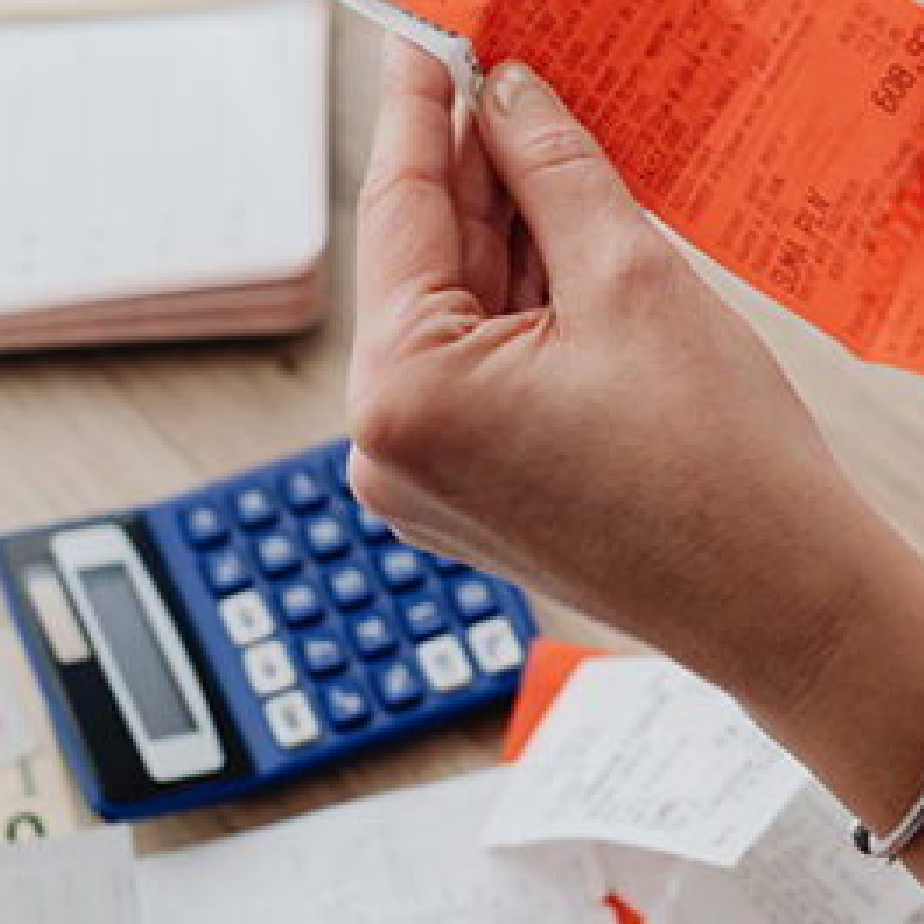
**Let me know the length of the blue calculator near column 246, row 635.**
0.118 m

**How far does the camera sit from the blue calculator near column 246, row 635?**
0.744 m

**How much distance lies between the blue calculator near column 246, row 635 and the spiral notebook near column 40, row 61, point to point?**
0.178 m

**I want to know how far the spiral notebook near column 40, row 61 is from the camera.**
0.826 m

